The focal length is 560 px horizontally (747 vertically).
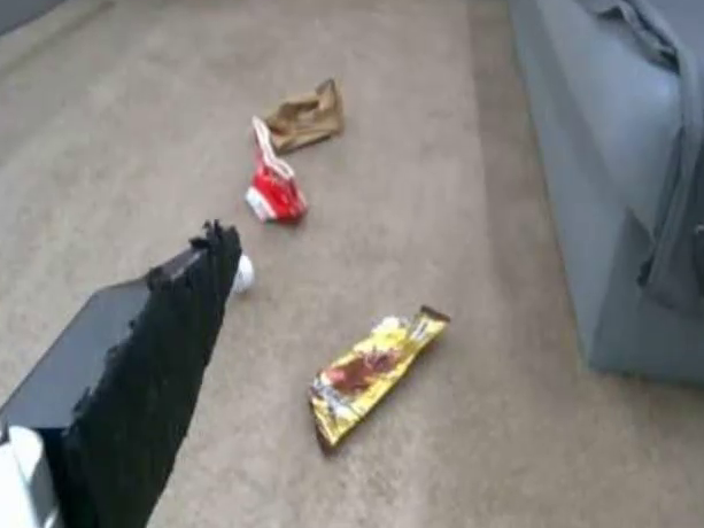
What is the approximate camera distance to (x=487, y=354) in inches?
27.84

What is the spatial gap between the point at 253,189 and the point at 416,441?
1.507ft

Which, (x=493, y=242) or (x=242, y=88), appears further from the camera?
(x=242, y=88)

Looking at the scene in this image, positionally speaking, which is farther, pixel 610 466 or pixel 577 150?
pixel 577 150

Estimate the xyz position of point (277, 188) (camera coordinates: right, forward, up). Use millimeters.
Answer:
(-114, 903, 89)

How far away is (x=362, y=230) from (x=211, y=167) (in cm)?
29.4

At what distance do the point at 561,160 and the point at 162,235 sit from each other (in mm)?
613

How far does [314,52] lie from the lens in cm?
140.8

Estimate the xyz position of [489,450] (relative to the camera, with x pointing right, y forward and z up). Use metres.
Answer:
(0.154, 0.609, -0.155)

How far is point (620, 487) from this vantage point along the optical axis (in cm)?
57.4

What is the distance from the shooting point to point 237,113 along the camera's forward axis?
3.788 feet

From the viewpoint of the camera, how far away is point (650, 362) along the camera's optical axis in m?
0.66

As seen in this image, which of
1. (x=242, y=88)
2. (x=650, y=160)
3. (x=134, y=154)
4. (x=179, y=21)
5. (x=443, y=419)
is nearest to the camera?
(x=650, y=160)

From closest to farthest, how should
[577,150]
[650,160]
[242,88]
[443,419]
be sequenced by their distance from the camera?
[650,160], [443,419], [577,150], [242,88]

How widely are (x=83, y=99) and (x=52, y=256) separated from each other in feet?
1.44

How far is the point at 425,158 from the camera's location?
3.453ft

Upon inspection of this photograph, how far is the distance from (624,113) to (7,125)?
1.04 m

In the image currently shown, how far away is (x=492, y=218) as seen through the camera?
92.4 cm

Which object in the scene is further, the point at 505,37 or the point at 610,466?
the point at 505,37

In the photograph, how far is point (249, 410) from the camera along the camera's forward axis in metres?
0.65

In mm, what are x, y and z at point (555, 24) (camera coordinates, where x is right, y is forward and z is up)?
(340, 895, 301)

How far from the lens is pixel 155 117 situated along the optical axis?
1.12 metres

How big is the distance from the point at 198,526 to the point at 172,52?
101.6cm
